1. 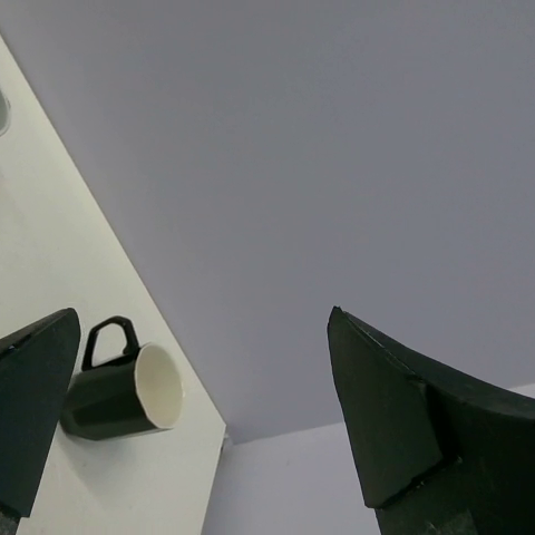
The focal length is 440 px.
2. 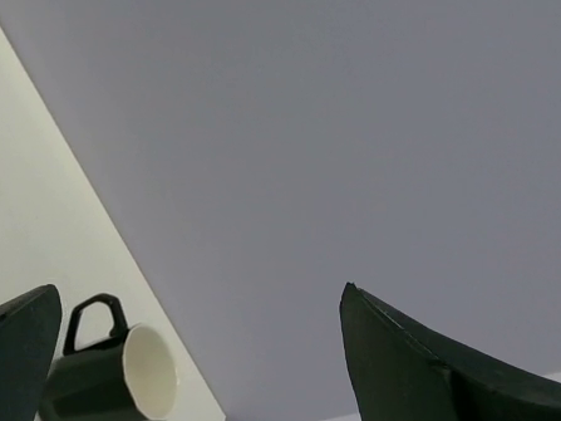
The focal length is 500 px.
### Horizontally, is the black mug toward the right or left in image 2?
left

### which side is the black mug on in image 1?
left

